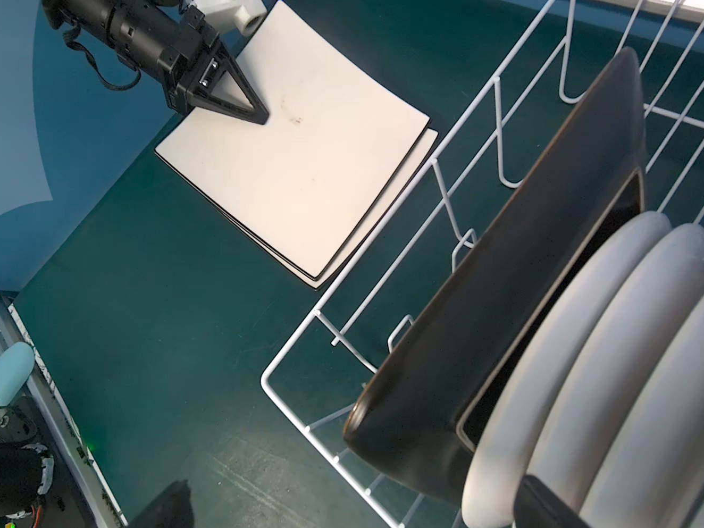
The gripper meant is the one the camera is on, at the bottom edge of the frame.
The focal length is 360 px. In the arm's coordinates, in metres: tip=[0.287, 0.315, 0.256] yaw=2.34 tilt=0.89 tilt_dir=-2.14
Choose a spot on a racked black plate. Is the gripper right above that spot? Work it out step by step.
Racked black plate: pixel (511, 309)
Where the gripper would land: (381, 477)
Offset right in the image ≈ 0.058 m
Offset up in the image ≈ 0.058 m
Image right, in the arm's axes = (cos(yaw), sin(yaw)) = (cos(2.34), sin(2.34)) = (-0.696, 0.718)
Image up, in the arm's axes = (-sin(yaw), cos(yaw)) = (-0.718, -0.696)
Move = offset right × image right + offset up × image up = 0.058 × (-0.696, 0.718) + 0.058 × (-0.718, -0.696) = (-0.082, 0.001) m
New position = tip + move = (0.287, 0.315) + (-0.082, 0.001) = (0.205, 0.316) m
Distance to move = √((-0.082)² + 0.001²) = 0.082 m
Lined up (within 0.02 m)? 0.082 ≥ 0.02, so no
